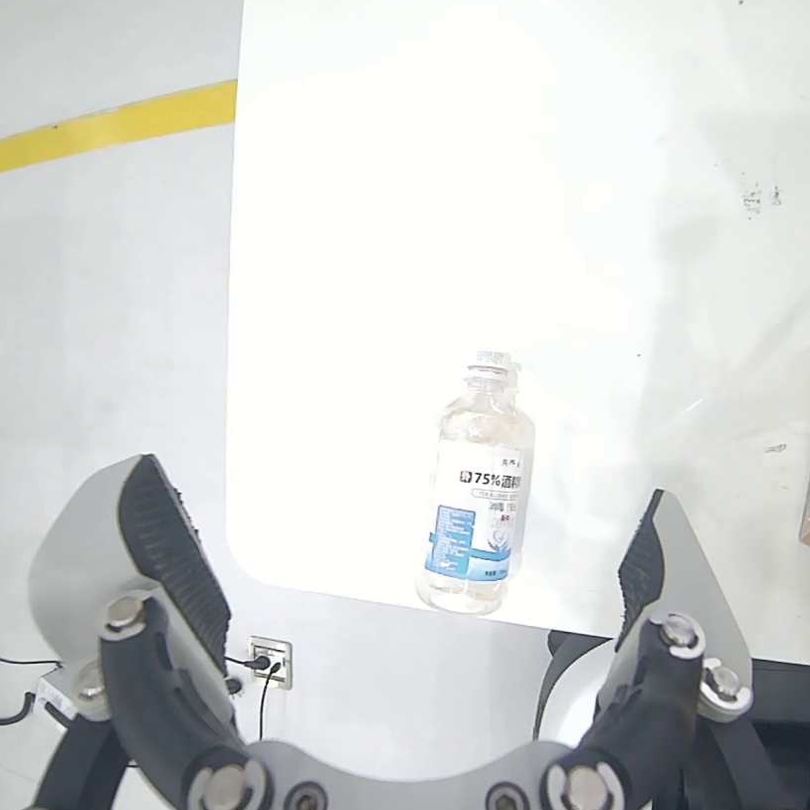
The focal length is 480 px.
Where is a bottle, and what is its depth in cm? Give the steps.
Pixel: (475, 530)
Opposite edges: (462, 611), (498, 352)
Apparent size = √((498 − 462)² + (611 − 352)²) = 261 px
True size ≈ 17.9 cm
Depth = focal length × true size ÷ apparent size = 480 × 17.9 ÷ 261 = 32.9 cm
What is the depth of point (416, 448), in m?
0.38
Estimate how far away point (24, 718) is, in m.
1.37
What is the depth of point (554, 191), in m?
0.34
